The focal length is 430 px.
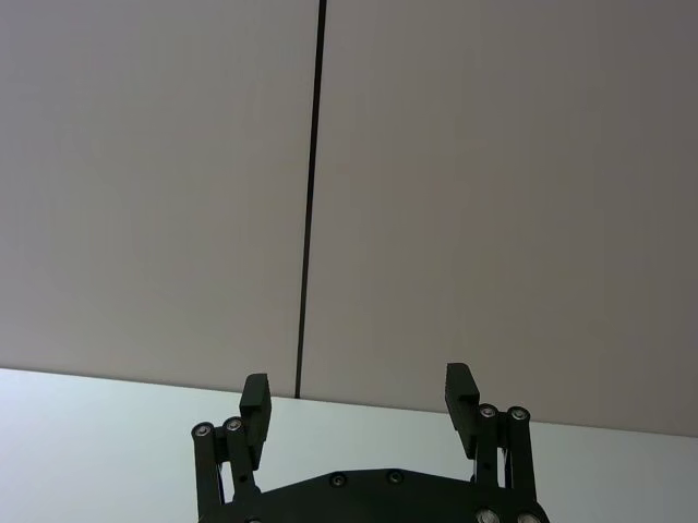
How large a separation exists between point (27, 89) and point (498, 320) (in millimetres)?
377

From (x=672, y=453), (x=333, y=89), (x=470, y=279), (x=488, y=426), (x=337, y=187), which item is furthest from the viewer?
(x=672, y=453)

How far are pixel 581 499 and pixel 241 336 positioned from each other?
31.3 cm

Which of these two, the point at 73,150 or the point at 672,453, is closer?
the point at 73,150

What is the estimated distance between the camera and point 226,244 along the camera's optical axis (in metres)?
0.33

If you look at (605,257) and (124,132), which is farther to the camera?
(605,257)

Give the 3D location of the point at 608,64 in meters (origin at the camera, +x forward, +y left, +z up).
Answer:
(0.256, -0.158, 0.119)

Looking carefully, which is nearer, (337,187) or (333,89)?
(333,89)

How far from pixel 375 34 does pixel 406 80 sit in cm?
3.2

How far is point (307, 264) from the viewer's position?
0.33 m

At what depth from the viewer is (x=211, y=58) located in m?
0.27

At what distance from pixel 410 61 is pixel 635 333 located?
285 mm

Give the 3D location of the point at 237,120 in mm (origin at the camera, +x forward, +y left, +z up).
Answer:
(282, 71, 93)

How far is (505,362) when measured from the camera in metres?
0.37

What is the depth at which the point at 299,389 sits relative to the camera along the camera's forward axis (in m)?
0.40

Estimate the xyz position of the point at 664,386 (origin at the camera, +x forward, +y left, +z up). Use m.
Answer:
(0.378, -0.284, -0.111)

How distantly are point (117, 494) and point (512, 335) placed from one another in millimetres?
327

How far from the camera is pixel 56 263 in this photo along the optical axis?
33.9 cm

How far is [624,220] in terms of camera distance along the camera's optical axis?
0.999 feet

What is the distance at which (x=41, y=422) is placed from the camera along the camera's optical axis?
0.35 m

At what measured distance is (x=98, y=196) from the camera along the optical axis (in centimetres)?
31.1

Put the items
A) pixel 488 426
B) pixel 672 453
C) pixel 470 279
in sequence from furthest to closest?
1. pixel 672 453
2. pixel 470 279
3. pixel 488 426

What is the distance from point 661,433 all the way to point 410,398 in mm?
246
